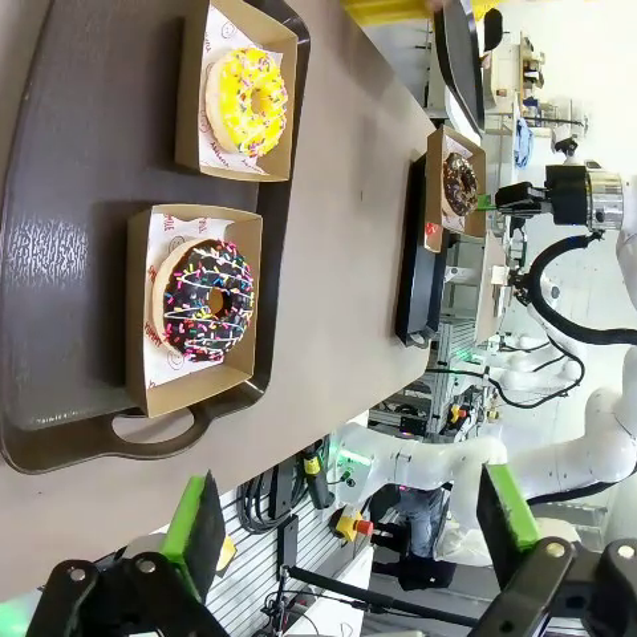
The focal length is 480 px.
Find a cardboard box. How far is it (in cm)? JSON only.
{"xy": [193, 388], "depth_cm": 36.0}
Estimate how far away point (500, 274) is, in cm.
290.3
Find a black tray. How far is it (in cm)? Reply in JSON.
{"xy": [92, 153], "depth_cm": 26.7}
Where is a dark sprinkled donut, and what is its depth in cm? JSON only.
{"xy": [201, 332], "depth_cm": 34.2}
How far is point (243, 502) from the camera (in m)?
0.777
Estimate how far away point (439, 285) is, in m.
1.169
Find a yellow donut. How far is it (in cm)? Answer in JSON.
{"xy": [246, 86], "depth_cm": 33.9}
